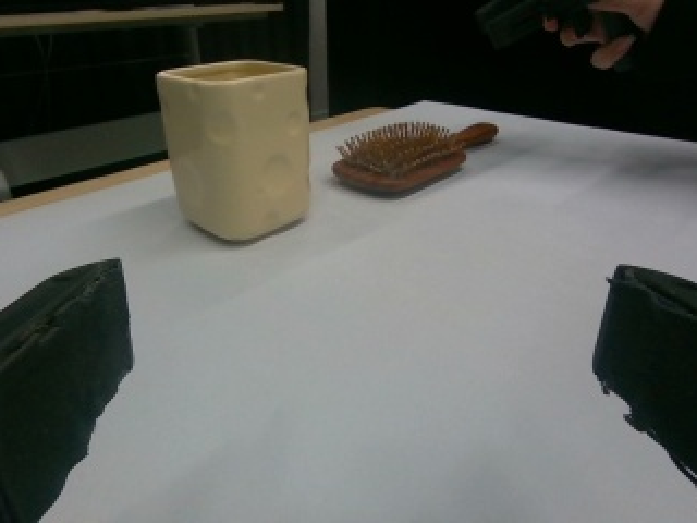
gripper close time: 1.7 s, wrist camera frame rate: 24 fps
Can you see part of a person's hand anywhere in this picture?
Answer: Yes, at the top right.
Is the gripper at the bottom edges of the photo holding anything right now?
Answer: No, its two dark jaws are open with nothing between them.
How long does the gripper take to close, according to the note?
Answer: The gripper close time is given as 1.7 s.
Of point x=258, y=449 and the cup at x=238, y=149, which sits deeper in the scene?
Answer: The cup at x=238, y=149.
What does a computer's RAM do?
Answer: RAM temporarily holds the data and programs a computer is using so it can reach them quickly.
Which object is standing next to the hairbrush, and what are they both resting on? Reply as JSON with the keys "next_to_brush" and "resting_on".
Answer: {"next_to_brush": "cream-coloured cup", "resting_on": "white tabletop"}
